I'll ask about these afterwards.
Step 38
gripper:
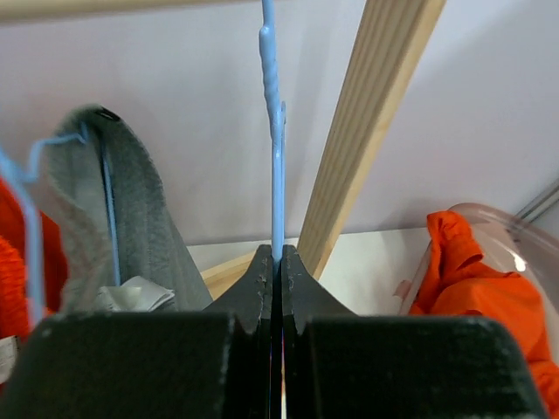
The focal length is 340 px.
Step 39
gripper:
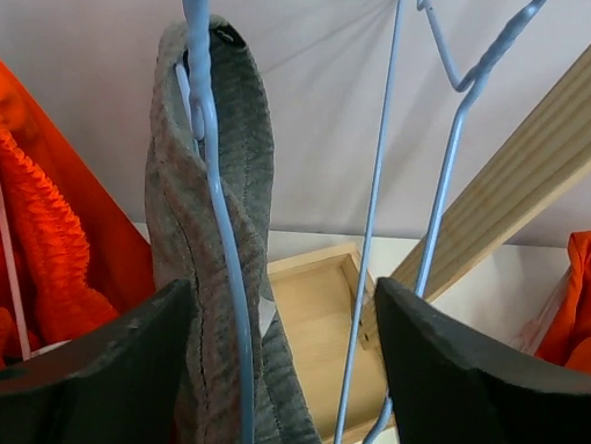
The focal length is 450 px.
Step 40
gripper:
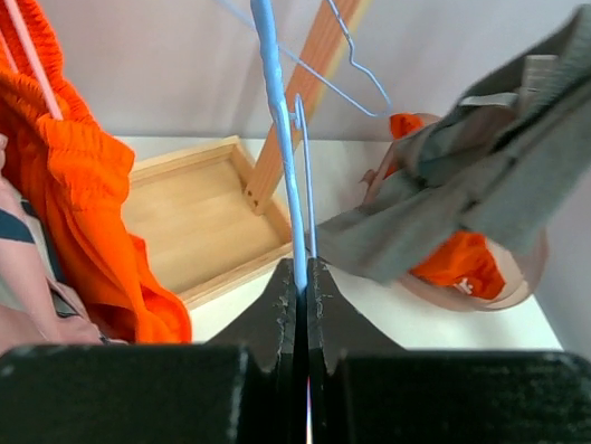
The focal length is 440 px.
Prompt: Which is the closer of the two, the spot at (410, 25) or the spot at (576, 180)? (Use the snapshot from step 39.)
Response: The spot at (576, 180).

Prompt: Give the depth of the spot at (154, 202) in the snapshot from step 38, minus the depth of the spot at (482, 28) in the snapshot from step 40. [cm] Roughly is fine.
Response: -46 cm.

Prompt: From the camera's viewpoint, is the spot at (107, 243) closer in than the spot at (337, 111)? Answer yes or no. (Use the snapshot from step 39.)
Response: Yes.

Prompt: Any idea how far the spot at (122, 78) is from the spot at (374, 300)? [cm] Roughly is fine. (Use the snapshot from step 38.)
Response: ~57 cm.

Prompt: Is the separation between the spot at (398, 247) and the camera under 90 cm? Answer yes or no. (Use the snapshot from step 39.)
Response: Yes.

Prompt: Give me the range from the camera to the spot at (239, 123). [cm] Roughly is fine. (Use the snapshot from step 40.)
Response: ~82 cm.

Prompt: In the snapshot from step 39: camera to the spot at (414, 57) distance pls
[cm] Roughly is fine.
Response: ~42 cm.

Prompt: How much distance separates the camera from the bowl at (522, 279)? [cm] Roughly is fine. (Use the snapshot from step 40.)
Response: ~78 cm.

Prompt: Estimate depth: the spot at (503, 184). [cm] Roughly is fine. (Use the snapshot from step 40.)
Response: ~48 cm.

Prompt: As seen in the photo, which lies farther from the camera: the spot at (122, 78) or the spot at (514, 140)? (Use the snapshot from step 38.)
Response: The spot at (514, 140).

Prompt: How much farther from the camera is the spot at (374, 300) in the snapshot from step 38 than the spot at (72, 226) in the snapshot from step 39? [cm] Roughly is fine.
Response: 44 cm.

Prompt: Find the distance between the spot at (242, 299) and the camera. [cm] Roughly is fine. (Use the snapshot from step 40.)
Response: ~66 cm.

